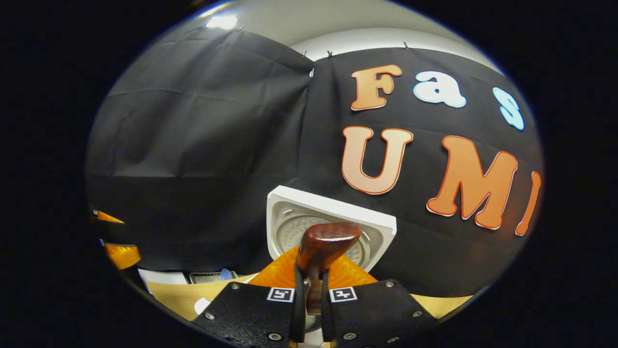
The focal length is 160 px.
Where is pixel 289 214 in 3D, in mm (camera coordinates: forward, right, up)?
(253, -35, -70)

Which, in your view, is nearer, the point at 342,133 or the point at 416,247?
the point at 416,247

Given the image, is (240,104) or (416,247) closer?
(416,247)

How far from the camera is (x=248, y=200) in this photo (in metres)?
0.857

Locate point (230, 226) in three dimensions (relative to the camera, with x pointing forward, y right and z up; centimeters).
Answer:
(82.8, -49.3, -34.3)

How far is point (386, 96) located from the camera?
493mm

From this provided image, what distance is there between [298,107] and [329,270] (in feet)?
3.098

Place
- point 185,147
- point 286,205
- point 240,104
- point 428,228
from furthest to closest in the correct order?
point 240,104 → point 185,147 → point 428,228 → point 286,205

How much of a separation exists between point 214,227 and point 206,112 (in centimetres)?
72.7

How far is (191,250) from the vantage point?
0.600 metres

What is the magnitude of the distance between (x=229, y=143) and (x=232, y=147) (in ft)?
0.096

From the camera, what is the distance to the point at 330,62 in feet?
2.245

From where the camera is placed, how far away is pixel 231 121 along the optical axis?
0.625 m

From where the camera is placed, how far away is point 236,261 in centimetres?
88.6

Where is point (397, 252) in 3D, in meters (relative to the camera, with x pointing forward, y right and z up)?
(0.452, 0.329, -0.317)

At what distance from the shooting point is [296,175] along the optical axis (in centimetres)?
84.3

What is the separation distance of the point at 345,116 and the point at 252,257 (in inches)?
48.80

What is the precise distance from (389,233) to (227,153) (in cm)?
74.3

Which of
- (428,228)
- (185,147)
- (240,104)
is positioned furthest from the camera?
(240,104)

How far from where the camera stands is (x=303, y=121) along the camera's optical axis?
0.818 meters

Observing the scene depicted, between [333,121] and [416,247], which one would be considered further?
[333,121]

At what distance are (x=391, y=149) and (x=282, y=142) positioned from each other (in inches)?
22.23

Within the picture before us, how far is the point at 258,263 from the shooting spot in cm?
100.7
